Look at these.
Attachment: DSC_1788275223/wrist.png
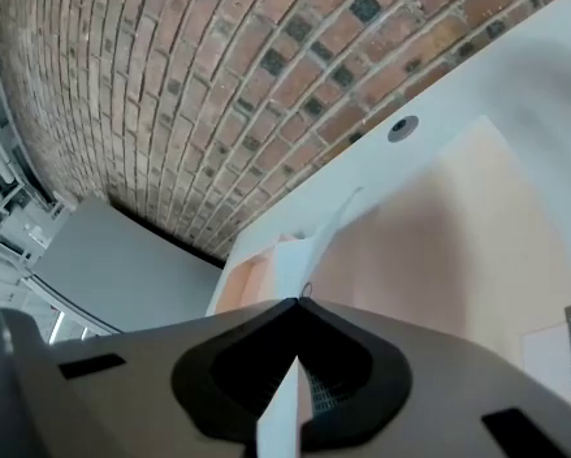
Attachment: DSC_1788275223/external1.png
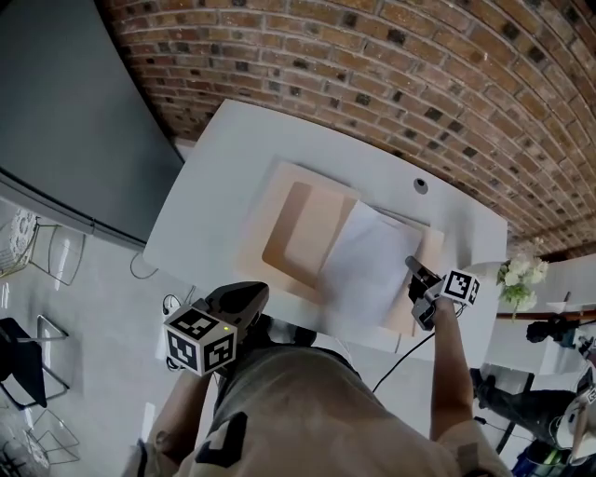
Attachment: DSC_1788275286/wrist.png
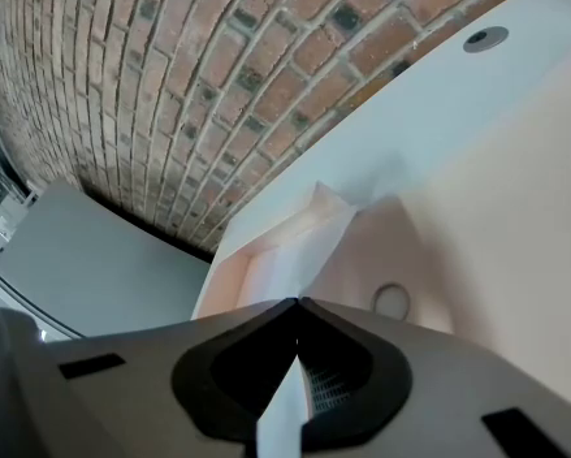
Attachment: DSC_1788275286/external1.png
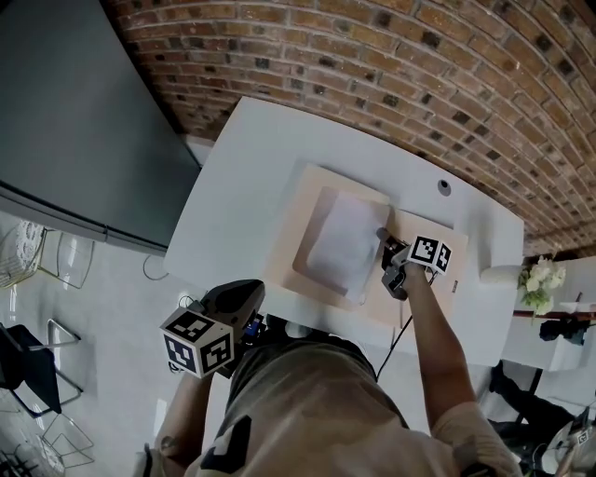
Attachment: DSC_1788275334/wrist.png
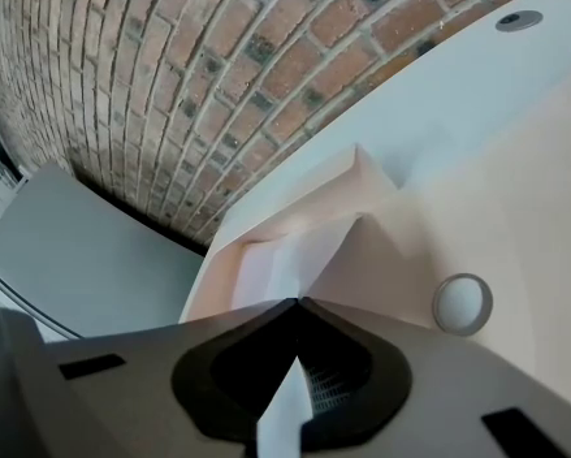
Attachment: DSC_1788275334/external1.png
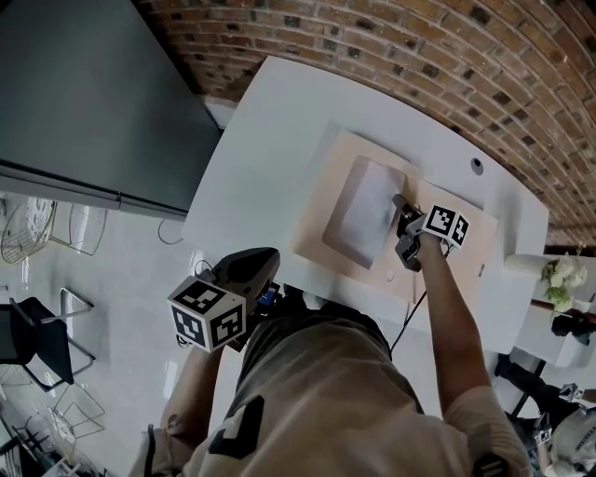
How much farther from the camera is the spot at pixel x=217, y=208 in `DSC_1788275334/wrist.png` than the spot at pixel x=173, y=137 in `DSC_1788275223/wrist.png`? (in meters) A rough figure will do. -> 0.15 m.
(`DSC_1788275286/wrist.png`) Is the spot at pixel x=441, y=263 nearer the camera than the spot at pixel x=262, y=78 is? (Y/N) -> Y.
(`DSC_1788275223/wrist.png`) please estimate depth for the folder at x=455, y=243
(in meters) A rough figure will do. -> 0.13 m.
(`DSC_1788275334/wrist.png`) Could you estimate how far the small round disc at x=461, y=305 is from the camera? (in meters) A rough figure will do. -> 0.07 m.
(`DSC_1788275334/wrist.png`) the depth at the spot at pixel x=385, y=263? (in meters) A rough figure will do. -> 0.12 m.
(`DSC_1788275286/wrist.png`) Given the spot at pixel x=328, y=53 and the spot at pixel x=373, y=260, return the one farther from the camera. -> The spot at pixel x=328, y=53.
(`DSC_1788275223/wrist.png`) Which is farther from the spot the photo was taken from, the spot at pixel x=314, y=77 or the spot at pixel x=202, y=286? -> The spot at pixel x=202, y=286.
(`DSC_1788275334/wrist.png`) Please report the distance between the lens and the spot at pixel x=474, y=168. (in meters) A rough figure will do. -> 0.09 m.
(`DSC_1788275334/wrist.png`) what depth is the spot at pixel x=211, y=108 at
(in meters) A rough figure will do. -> 0.34 m.
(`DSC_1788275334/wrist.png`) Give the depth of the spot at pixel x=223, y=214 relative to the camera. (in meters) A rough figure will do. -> 0.66 m.
